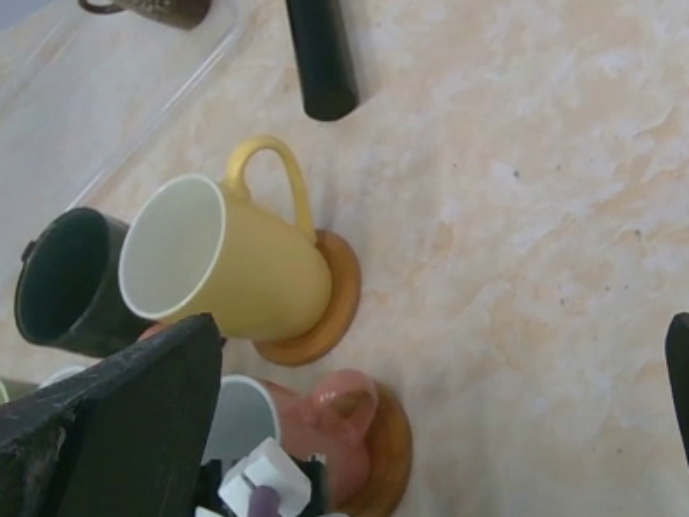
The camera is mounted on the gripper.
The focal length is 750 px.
Estimate the camera's range to the spot at column 453, row 269. [m] Round it. Answer: ~0.43 m
How far from the spot at column 460, row 425 is the spot at column 309, row 318? [m] Round it. Answer: ~0.12 m
Length of the straight line joining the spot at column 136, row 443 and the spot at column 597, row 495? [m] Round it. Answer: ~0.28 m
Which of the spot at column 209, row 333 or the spot at column 460, row 425 is the shorter distance from the camera? Answer: the spot at column 209, row 333
How far does the camera sit from the spot at column 136, row 443? [m] Round it. Answer: ~0.12 m
Based on this photo, what's the distance between the spot at column 453, row 269 and the spot at column 209, row 333? [m] Round it. Answer: ~0.30 m
Tell me the distance between the camera and the spot at column 433, row 398. [m] Round it. Answer: ~0.41 m
Of the spot at column 597, row 495 and the spot at column 309, row 318, is the latter farther from the camera? Return a boolean. Answer: true
